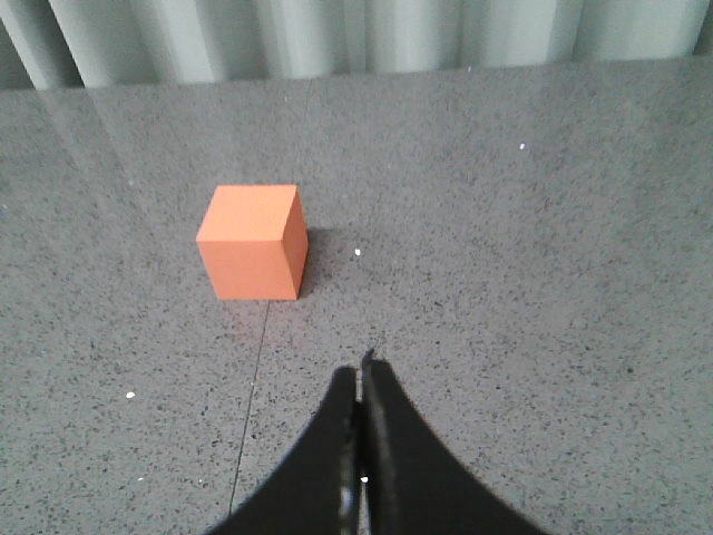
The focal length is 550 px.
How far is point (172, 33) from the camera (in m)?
0.632
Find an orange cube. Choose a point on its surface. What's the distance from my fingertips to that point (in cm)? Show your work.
Where the fingertips would meet: pixel (366, 405), depth ≈ 11.7 cm
Orange cube: pixel (251, 239), depth ≈ 36.7 cm
Ahead = object depth - fingertip depth = 36.7 - 11.7 = 25.0 cm
Right of the fingertips ≈ -7.1 cm
Down from the fingertips ≈ -4.2 cm
Straight-line distance = √(ahead² + right² + down²) = √(25.0² + (-7.1)² + (-4.2)²) = 26.3 cm
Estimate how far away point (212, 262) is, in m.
0.383
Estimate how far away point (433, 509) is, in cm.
6.5
